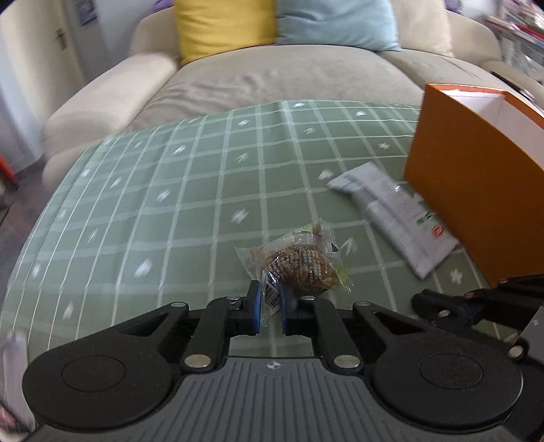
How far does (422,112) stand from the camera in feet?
0.64

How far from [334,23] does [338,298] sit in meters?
0.88

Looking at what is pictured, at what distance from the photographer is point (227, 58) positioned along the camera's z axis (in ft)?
2.09

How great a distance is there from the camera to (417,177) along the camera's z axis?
0.24 m

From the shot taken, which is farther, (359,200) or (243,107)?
(243,107)

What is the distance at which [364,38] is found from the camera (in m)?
0.64

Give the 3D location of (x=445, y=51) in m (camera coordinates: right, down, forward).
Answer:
(0.733, -0.751, 0.691)

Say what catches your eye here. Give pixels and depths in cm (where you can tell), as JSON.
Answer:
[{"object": "green checked cloth", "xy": [163, 211], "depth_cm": 26.2}, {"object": "orange box", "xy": [476, 190], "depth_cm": 16.3}, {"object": "clear-wrapped brown snack packet", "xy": [299, 265]}, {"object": "white flat snack packet", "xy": [391, 211], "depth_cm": 21.5}, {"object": "beige sofa", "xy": [272, 71], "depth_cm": 50.7}]

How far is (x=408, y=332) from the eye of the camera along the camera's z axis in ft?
0.25

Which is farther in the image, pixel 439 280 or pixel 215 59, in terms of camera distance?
pixel 215 59

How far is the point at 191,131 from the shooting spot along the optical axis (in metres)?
0.37

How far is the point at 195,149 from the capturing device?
0.33 metres

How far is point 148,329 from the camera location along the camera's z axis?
7.7cm

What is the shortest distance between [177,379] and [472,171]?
23.7cm

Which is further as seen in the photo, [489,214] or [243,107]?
[243,107]

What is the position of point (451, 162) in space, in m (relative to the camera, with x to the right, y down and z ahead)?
(0.160, -0.059, 0.182)

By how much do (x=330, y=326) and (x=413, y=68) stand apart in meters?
0.78

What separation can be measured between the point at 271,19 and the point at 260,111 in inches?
24.70
